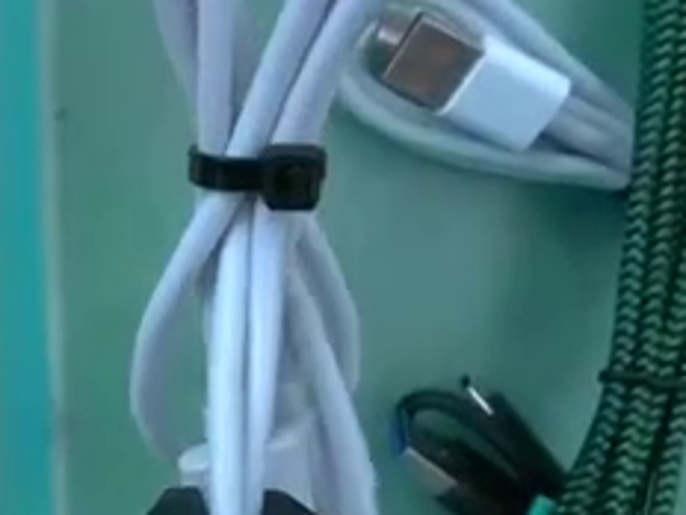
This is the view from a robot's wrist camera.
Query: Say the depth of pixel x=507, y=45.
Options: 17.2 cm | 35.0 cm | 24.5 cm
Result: 17.2 cm
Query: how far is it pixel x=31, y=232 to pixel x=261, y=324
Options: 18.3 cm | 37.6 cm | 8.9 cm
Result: 8.9 cm
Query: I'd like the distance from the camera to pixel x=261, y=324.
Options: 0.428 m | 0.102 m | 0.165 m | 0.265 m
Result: 0.102 m
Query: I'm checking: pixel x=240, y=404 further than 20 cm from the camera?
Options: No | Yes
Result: No
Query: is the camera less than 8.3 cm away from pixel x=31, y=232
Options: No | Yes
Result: No
